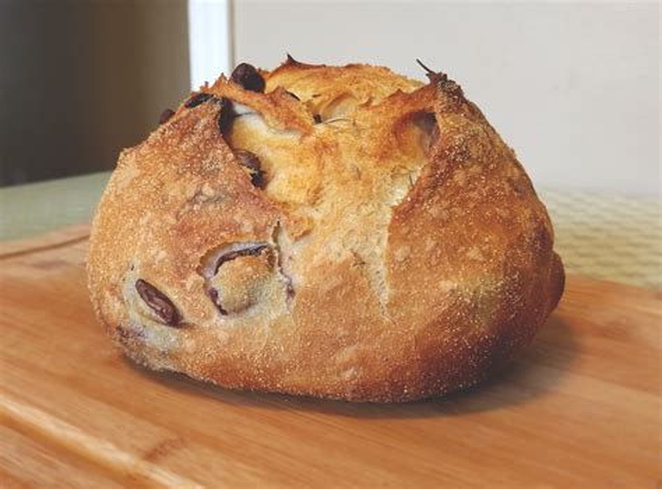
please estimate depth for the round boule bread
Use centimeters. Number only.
46.3
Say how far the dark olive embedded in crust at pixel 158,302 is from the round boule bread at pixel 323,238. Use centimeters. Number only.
6.9
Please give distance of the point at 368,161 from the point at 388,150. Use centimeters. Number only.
0.9
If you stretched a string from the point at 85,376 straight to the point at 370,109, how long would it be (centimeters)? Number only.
15.7
